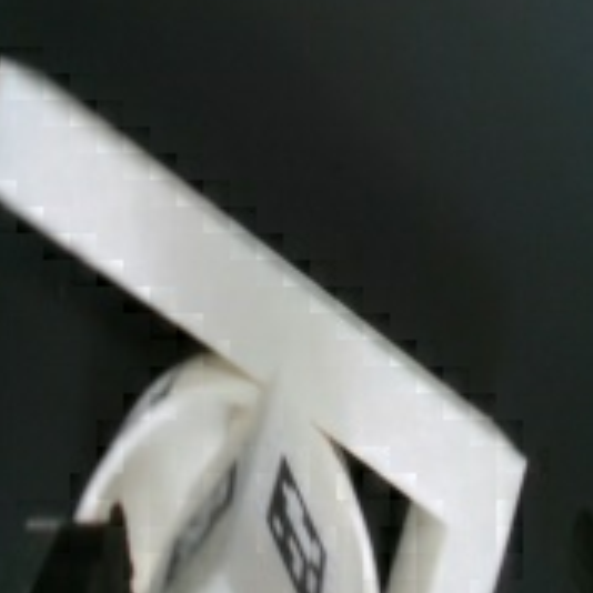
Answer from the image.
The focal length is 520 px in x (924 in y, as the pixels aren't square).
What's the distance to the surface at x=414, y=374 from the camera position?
6.4 in
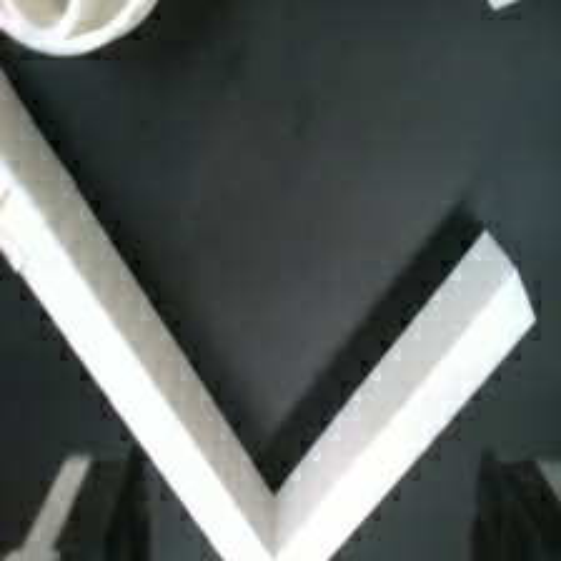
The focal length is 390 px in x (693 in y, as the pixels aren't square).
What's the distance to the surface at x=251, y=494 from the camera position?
9.0 in
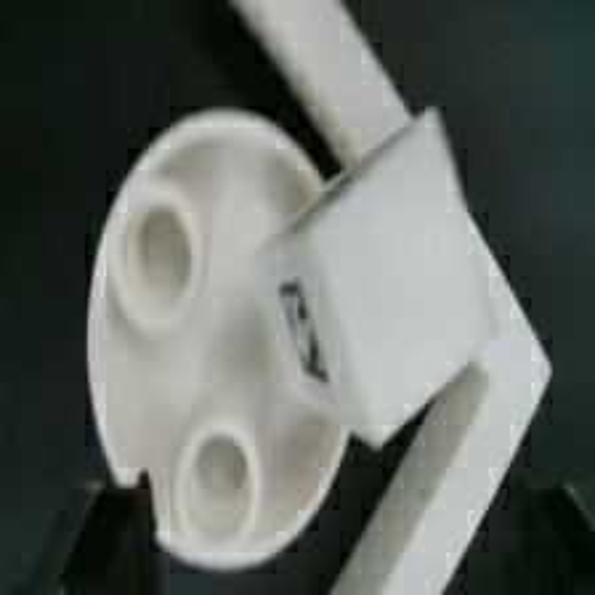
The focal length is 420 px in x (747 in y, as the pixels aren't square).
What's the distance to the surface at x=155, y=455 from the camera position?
6.7 in
